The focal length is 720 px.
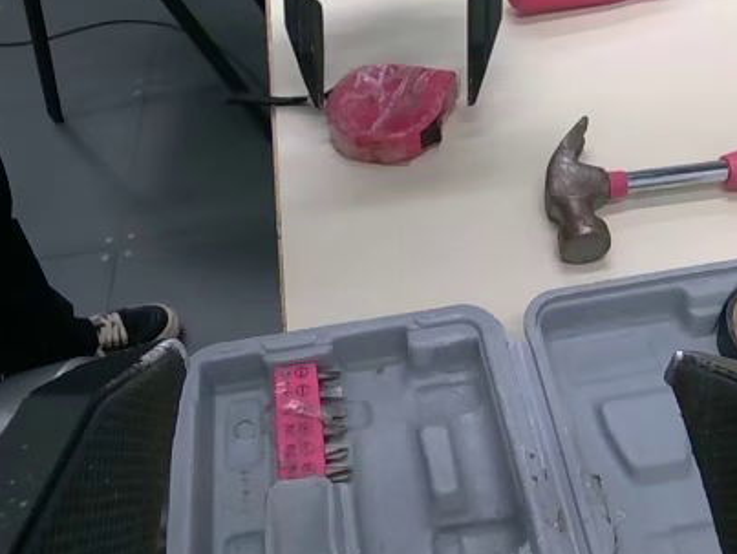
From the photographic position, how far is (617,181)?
0.994 feet

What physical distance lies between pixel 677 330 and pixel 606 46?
186 millimetres

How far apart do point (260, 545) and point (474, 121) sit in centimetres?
22.7

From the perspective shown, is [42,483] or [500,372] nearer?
[42,483]

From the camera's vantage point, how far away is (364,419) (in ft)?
0.83

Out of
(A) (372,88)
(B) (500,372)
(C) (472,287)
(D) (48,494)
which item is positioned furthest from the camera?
(A) (372,88)

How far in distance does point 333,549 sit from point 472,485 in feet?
0.16

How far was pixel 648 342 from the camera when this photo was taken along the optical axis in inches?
10.12

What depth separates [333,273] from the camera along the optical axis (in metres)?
0.31

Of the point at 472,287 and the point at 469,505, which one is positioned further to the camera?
the point at 472,287

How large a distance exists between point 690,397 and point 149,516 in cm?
7.2

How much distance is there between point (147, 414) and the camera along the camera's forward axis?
84 mm

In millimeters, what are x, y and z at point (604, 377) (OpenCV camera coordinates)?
(84, 36, 250)

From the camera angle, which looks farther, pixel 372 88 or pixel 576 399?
pixel 372 88

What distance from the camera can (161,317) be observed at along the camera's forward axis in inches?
46.79

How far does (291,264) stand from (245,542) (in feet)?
0.41

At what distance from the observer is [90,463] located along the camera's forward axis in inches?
2.66

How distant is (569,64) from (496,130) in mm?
62

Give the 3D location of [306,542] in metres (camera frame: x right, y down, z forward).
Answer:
(-0.019, 0.082, 0.215)

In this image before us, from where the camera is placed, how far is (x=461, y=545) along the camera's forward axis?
0.716ft

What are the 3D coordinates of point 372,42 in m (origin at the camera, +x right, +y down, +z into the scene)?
(0.002, -0.133, 0.415)

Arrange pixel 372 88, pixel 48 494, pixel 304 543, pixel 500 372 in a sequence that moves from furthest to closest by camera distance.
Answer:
pixel 372 88
pixel 500 372
pixel 304 543
pixel 48 494

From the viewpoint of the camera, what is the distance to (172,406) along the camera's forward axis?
9.4 cm
